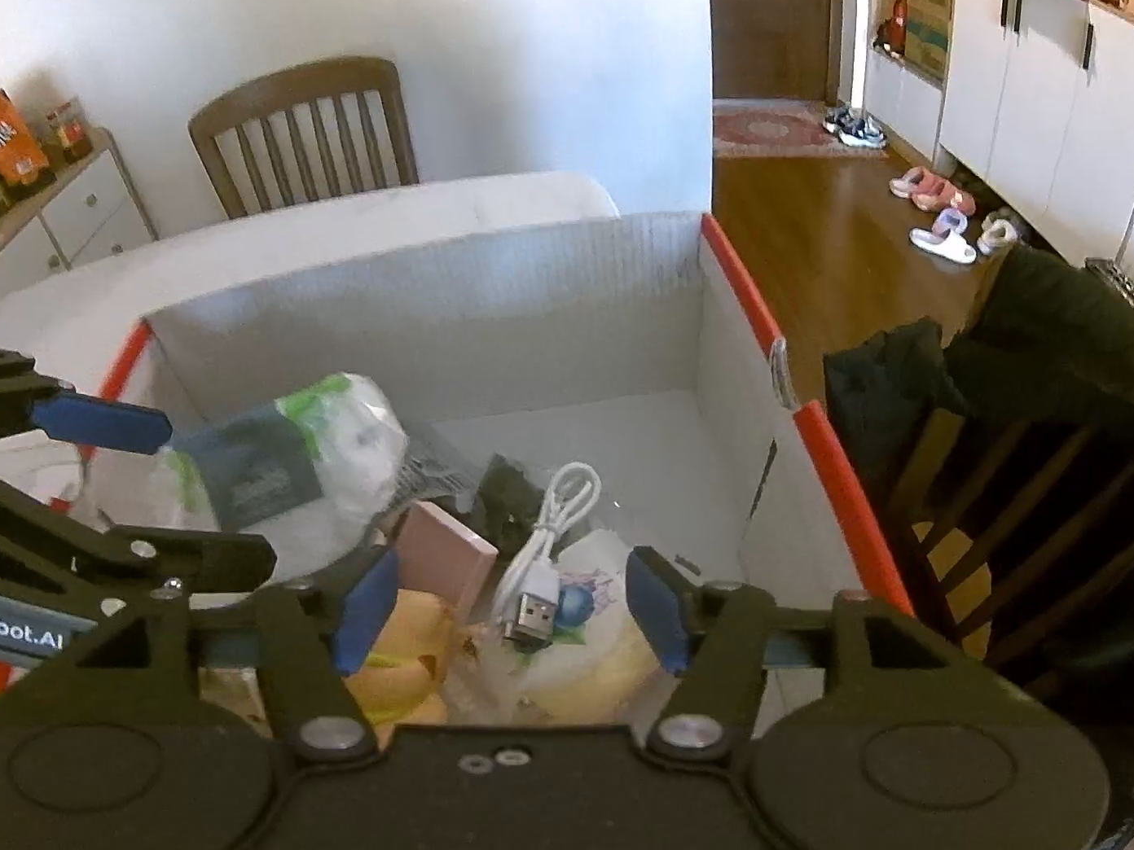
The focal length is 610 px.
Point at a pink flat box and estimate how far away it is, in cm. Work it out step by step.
Position in the image: (446, 547)
Endpoints: (398, 533), (485, 585)
Size in pixels = √((485 - 398)² + (585 - 533)²) = 101 px
Real size ≈ 4.0 cm
Distance from the camera = focal length · real size / size in pixels = 610 · 4.0 / 101 = 24.2 cm
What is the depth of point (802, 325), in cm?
144.5
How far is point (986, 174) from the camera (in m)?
1.515
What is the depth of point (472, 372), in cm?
30.4
